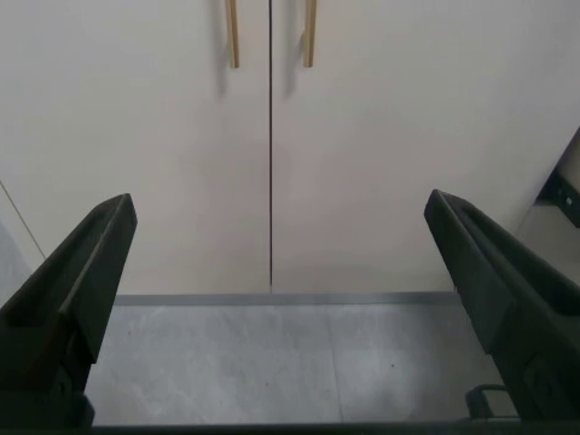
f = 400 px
I need to know which is nearer the camera, the surface at [300, 347] or the surface at [38, 167].
Answer: The surface at [38, 167]
Length of the straight line joining the surface at [34, 91] and the surface at [132, 21]? Round it.
Answer: ~15cm
What is the true 3D distance from the surface at [257, 272] to the surface at [16, 121]? Round it.
Answer: ~41cm
what is distance of the surface at [257, 272] to the camera
Round it.
Answer: ~67cm
How much distance lies between the surface at [300, 347] and the surface at [38, 167], point to point? Round it.
Answer: ~54cm
Depth of the surface at [382, 151] from the viewer? Round it.
Answer: ~51cm
Give me the range from the camera to the surface at [132, 21]. Round it.
Answer: ~38cm
Determine whether the surface at [34, 91] is located at a distance greater than 20cm from the camera. (Y/N)
Answer: Y
